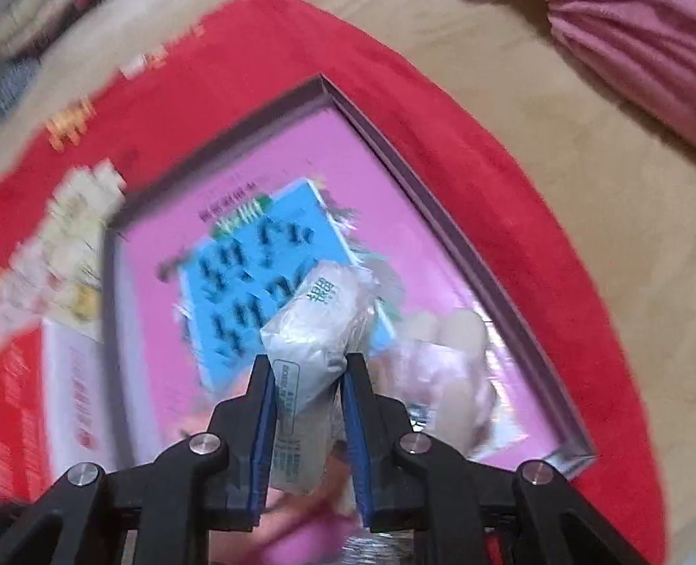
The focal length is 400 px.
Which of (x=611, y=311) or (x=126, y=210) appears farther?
(x=126, y=210)

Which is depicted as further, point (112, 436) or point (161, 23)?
point (161, 23)

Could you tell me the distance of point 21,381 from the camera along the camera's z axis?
173 millimetres

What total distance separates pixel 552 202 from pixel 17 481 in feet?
1.116

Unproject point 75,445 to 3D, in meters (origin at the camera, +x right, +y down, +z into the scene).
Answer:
(-0.145, 0.092, 0.169)

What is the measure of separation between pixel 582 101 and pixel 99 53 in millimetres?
1002

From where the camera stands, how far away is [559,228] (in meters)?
0.187

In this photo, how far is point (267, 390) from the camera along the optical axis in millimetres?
102

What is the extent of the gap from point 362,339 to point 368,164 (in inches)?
6.55

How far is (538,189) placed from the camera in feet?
0.717

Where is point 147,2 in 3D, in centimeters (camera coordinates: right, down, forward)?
(-53.9, -77.5, 81.3)

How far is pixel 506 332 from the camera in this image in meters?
0.177

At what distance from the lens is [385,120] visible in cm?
27.1

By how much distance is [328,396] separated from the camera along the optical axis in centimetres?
11.5

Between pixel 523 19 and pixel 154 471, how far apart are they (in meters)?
0.421

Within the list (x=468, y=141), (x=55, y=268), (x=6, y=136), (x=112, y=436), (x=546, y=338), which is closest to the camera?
(x=546, y=338)

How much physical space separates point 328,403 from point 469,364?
0.195ft

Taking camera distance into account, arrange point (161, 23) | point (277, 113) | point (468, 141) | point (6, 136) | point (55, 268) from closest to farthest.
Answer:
point (468, 141) → point (277, 113) → point (55, 268) → point (161, 23) → point (6, 136)

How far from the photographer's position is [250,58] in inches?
15.34

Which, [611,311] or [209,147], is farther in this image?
[209,147]

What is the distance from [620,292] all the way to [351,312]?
0.154 metres

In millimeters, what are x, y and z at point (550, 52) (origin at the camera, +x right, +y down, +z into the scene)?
(175, -188, 266)

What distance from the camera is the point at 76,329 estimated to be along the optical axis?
11.37 inches
